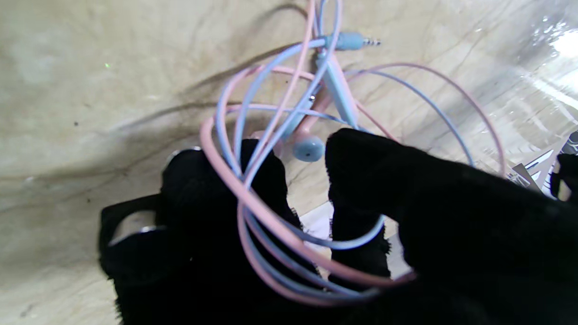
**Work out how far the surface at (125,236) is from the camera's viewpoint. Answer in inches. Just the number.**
2.5

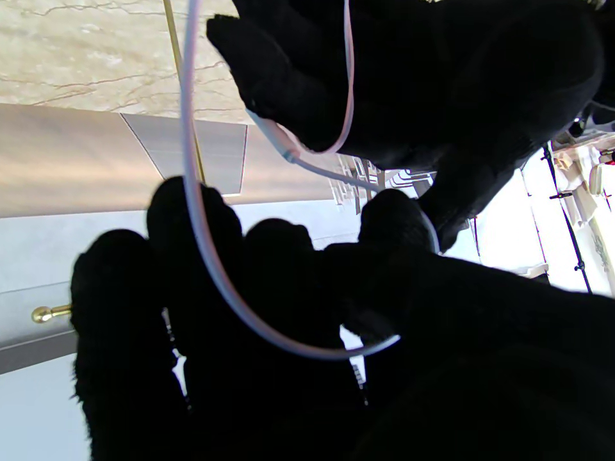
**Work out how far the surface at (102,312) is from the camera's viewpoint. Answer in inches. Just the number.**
3.2

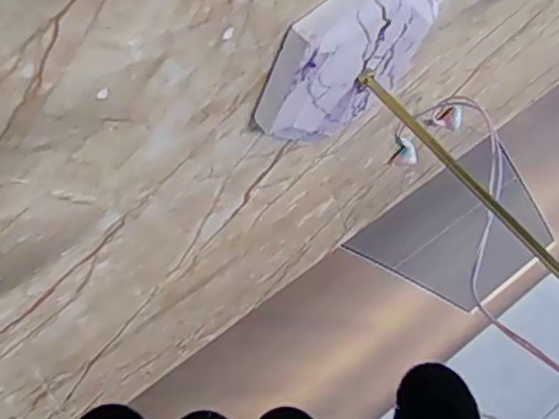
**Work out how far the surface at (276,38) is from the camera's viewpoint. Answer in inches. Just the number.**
10.2

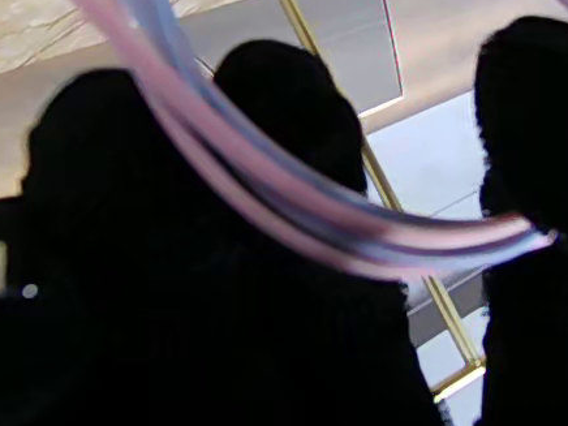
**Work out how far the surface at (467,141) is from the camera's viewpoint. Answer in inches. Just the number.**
25.2

